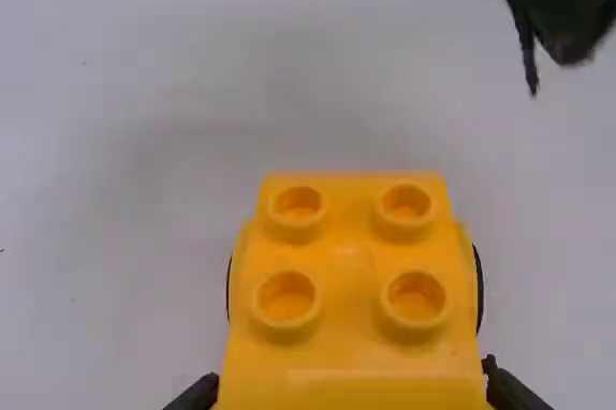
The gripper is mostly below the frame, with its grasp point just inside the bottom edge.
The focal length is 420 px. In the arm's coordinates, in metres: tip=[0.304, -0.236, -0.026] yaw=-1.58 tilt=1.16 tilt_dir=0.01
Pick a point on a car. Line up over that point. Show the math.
Car: at (349, 336)
Spot straight below the gripper: (354, 394)
Gap right in the picture ≈ 0.001 m
Gap up in the picture ≈ -0.010 m, ignoring height (the point only appears above the landing spot because of the viewpoint)
Picture right, in the arm's axes = (cos(yaw), sin(yaw)) = (cos(-1.58), sin(-1.58)) = (-0.009, -1.000)
Picture up, in the arm's axes = (-sin(yaw), cos(yaw)) = (1.000, -0.009)
Move = gap right · picture right + gap up · picture up = 0.001 · (-0.009, -1.000) + (-0.010) · (1.000, -0.009) = (-0.010, -0.001) m
Goal = tip + move = (0.304, -0.236) + (-0.010, -0.001) = (0.294, -0.237) m
Distance to move = √((-0.010)² + (-0.001)²) = 0.010 m
Lined up to begin with (within 0.02 m)? 0.010 < 0.02, so yes
